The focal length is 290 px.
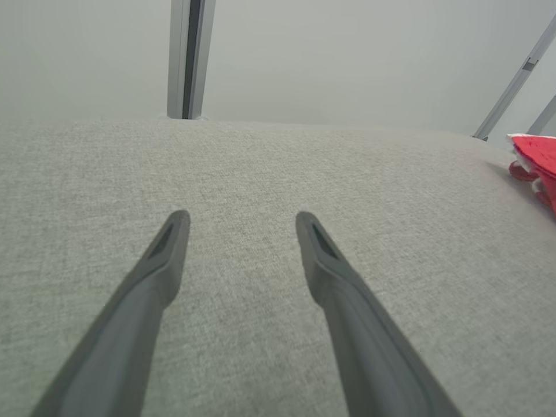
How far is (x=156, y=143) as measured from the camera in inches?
7.68

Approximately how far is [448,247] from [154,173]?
7.16 inches

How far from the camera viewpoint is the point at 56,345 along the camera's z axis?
8.2 cm

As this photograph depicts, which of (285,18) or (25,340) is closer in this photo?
(25,340)

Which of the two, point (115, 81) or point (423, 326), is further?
point (115, 81)

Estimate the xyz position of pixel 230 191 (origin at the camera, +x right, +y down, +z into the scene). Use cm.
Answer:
(-2.8, -1.0, 16.8)

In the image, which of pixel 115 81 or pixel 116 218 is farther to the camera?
pixel 115 81

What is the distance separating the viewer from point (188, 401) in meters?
0.082

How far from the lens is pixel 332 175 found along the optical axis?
8.45 inches

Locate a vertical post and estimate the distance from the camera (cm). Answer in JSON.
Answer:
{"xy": [189, 58], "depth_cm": 49.5}

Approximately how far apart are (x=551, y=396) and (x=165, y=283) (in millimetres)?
157

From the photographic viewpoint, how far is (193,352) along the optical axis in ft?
0.306

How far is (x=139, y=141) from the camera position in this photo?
19.2cm

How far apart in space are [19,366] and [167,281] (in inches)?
2.09

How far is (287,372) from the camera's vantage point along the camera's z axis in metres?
0.097

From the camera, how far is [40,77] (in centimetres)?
39.1

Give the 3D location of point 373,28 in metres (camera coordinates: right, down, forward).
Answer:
(0.206, -0.388, 0.607)

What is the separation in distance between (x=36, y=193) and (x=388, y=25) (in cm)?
72.7
